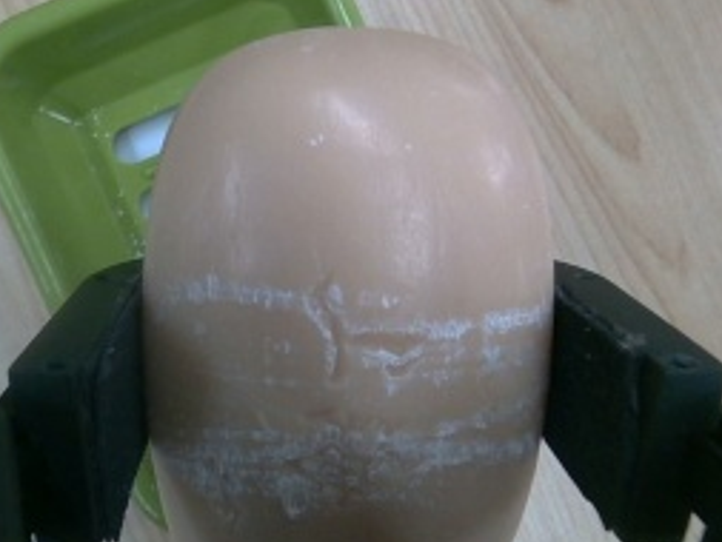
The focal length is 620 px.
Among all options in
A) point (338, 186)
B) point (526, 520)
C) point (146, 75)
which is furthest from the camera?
point (526, 520)

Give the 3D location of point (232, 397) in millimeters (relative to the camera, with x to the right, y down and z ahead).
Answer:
(-16, 16, 74)

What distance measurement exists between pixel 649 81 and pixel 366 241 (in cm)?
15.3

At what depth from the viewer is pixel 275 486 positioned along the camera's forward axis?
75mm

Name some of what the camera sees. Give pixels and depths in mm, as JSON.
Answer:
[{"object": "soap dish", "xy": [29, 101], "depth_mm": 143}]

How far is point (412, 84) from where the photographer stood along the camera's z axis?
76mm

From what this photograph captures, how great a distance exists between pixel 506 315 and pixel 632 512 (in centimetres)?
2.7

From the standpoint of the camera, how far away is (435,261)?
0.243 ft

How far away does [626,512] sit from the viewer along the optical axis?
76mm

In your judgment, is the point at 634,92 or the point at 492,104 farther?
the point at 634,92

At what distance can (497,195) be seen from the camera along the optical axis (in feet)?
0.255

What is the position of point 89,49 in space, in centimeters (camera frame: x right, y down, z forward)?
(-6.5, -5.3, 14.4)

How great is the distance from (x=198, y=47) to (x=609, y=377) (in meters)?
0.129

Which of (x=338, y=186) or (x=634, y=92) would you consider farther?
(x=634, y=92)

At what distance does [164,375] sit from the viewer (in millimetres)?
79

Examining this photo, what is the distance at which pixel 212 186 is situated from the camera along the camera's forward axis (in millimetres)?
73

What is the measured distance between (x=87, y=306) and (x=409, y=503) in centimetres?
4.8

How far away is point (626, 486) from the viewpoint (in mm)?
75
